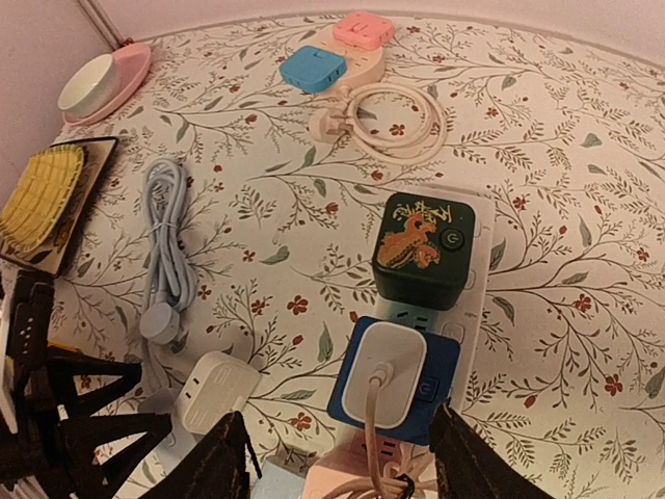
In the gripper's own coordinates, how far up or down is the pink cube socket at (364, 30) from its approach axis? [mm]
Up 162 mm
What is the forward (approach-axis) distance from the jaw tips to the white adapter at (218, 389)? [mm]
Around 105 mm
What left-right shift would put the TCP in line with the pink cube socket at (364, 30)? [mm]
Right 35 mm
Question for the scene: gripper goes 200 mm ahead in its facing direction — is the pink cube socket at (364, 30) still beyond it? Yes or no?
Yes
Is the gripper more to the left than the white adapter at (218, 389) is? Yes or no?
No
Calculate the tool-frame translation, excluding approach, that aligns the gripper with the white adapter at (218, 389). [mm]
Left 84 mm / down 104 mm
